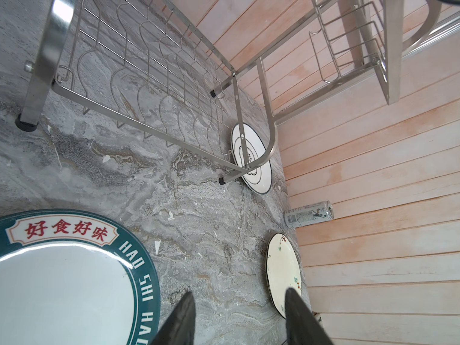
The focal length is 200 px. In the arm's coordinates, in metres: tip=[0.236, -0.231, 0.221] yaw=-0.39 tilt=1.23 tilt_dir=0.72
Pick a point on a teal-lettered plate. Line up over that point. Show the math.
Teal-lettered plate: at (58, 285)
Where the gripper would land: (75, 310)
Error right in the image: about -0.021 m
Error up in the image: about 0.020 m
Image right, in the arm's axes = (cos(yaw), sin(yaw)) = (cos(-0.39), sin(-0.39)) = (0.925, -0.380)
Image up, in the arm's axes = (-sin(yaw), cos(yaw)) = (0.380, 0.925)
Move = error right * image right + error up * image up = -0.021 * (0.925, -0.380) + 0.020 * (0.380, 0.925) = (-0.012, 0.026) m
Goal = tip + move = (0.236, -0.231) + (-0.012, 0.026) = (0.224, -0.205) m
Distance to move = sqrt((-0.012)^2 + 0.026^2) = 0.029 m
Lined up before moving (within 0.02 m)? 0.029 >= 0.02, so no
